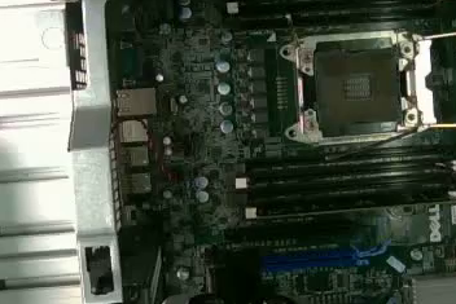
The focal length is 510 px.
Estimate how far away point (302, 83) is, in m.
0.351
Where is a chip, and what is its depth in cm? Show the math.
Position in the image: (358, 82)
Edges: (317, 91), (399, 86)
Span in pixels = √((399 − 317)² + (91 − 86)²) = 82 px
Actual span ≈ 5.8 cm
Depth = focal length × actual span ÷ span in pixels = 510 × 5.8 ÷ 82 = 36.1 cm
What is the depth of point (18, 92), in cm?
36.9
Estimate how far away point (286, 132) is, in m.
0.352
